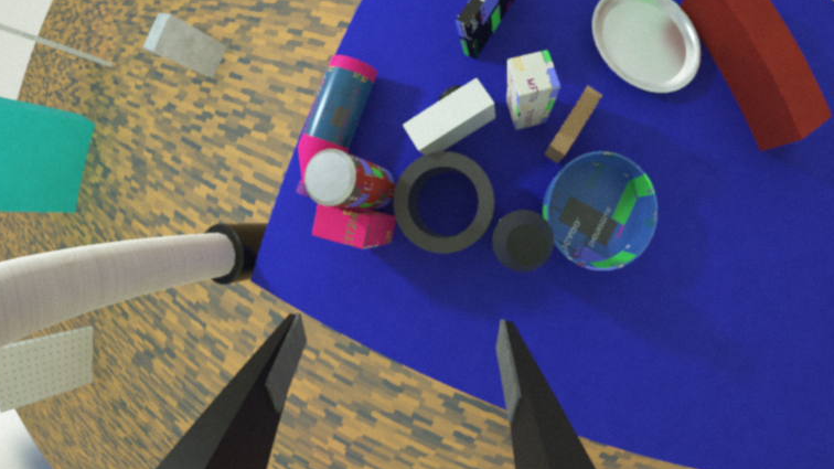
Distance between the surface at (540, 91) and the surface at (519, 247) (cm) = 13.8
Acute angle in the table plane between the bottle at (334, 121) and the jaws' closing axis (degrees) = 71
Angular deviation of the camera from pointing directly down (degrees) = 13
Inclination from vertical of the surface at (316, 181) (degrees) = 90
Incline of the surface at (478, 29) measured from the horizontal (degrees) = 90
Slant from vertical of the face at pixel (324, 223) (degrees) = 90
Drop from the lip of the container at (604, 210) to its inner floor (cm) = 5.0
